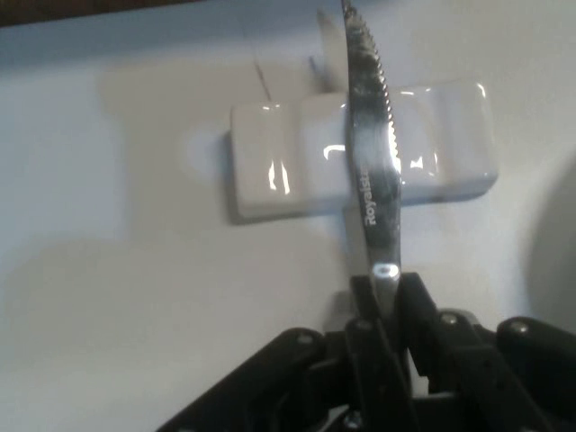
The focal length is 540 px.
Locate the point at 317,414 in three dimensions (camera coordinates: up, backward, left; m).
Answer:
(-0.047, -0.129, -0.007)

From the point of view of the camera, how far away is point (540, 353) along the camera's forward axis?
13.0 centimetres

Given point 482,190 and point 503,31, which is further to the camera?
point 503,31

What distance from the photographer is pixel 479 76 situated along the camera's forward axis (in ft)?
0.79

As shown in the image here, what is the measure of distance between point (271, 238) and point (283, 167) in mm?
30

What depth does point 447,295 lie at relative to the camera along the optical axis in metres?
0.21

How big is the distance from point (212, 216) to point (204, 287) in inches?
1.18

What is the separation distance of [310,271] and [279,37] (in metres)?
0.11

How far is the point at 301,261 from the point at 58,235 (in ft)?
0.33

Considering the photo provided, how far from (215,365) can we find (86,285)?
62 millimetres

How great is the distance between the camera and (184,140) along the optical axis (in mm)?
238

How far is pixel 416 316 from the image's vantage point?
0.486 ft

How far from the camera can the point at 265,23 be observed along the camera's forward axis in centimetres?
25.5

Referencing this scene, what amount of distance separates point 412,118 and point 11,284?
0.17 m

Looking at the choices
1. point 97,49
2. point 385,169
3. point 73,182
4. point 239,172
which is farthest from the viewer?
point 97,49

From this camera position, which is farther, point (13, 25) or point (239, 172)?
point (13, 25)

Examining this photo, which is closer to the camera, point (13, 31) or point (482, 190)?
point (482, 190)

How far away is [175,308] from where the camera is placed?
0.704ft

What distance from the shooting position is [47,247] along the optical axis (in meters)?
0.23

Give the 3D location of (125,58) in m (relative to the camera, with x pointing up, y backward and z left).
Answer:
(0.072, -0.252, 0.075)

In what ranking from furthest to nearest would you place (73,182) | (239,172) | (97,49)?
(97,49)
(73,182)
(239,172)

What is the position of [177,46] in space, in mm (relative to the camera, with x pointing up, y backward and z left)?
(78, -253, 51)

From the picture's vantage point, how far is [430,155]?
0.692 feet
